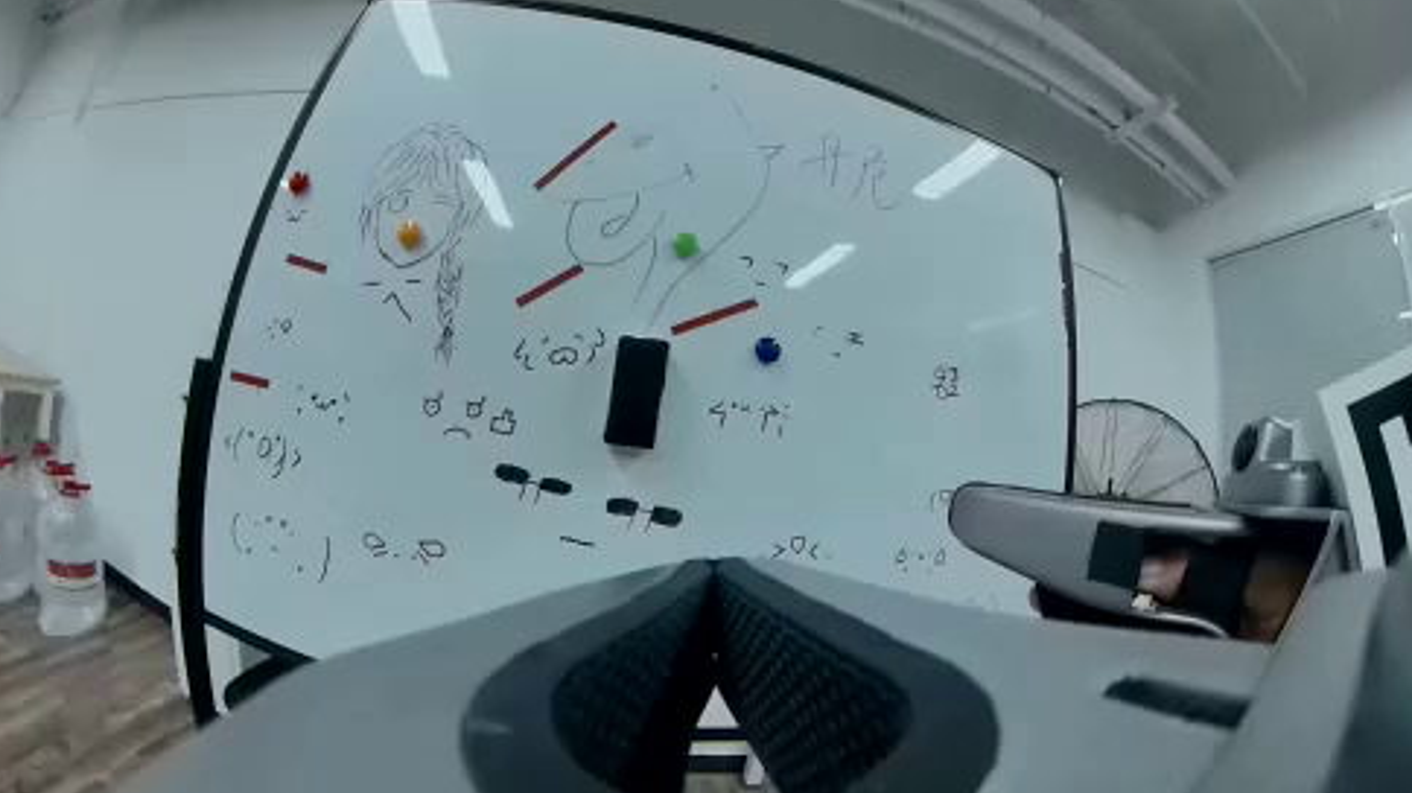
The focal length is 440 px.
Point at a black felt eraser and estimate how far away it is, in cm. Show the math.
Location: (637, 377)
Opposite edges: (628, 447), (644, 340)
Span in pixels = √((644 − 628)² + (447 − 340)²) = 108 px
True span ≈ 10.8 cm
Depth = focal length × true span ÷ span in pixels = 440 × 10.8 ÷ 108 = 44.0 cm
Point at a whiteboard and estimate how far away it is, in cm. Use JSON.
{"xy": [412, 467], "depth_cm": 40.3}
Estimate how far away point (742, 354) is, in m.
0.491
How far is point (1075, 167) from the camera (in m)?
1.568
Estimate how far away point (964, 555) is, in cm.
50.9
